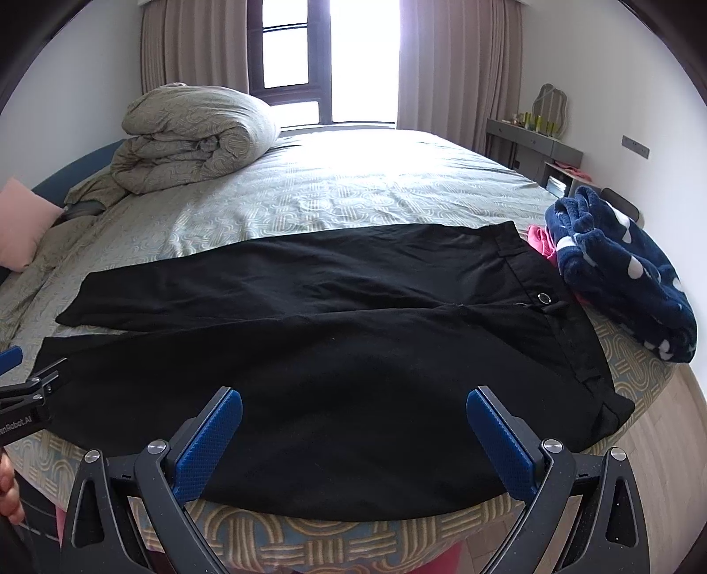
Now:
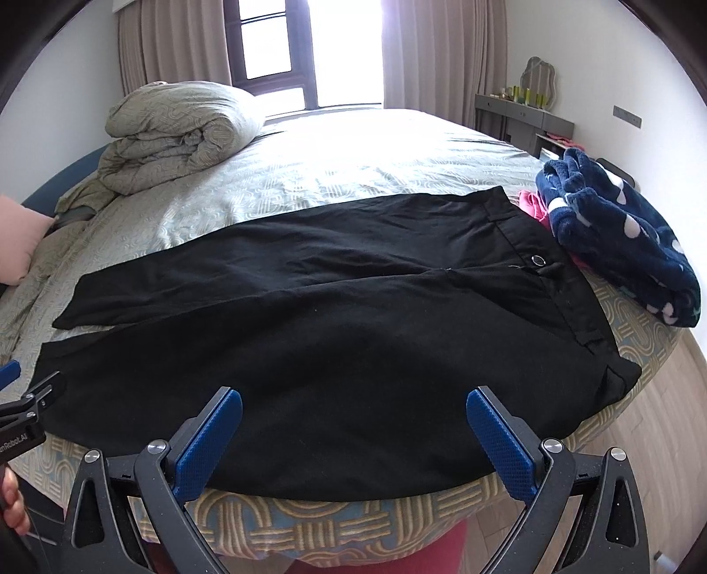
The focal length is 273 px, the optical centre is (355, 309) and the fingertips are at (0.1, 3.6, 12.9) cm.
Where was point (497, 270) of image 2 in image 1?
[506, 308]
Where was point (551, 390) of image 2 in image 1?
[550, 425]
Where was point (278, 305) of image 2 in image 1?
[296, 330]
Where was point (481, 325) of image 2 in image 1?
[489, 362]
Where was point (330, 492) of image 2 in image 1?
[343, 513]
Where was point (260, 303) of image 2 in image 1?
[278, 327]
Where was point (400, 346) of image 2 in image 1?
[414, 380]
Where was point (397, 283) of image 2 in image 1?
[412, 316]
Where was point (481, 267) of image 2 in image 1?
[491, 304]
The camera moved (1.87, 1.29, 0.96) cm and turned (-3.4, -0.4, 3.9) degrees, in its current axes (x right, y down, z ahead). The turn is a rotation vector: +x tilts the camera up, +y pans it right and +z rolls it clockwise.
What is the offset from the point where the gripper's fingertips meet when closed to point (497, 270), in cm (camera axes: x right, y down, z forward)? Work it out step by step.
In image 1: (506, 308)
Lens distortion: too large to triangulate
Depth ≈ 25.9 cm
Right of the camera ≈ 15.1 cm
Down from the camera ≈ -4.2 cm
From the fingertips = (right, down, depth) - fingertips = (15.1, -4.2, 25.9) - (0.1, 3.6, 12.9) = (15.0, -7.8, 13.0) cm
Between the fingers? no
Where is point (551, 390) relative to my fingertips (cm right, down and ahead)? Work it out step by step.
In image 1: (550, 425)
Lens distortion: too large to triangulate
Depth ≈ 16.8 cm
Right of the camera ≈ 15.6 cm
Down from the camera ≈ 6.5 cm
From the fingertips = (right, down, depth) - fingertips = (15.6, 6.5, 16.8) - (0.1, 3.6, 12.9) = (15.5, 2.9, 3.9) cm
Between the fingers? no
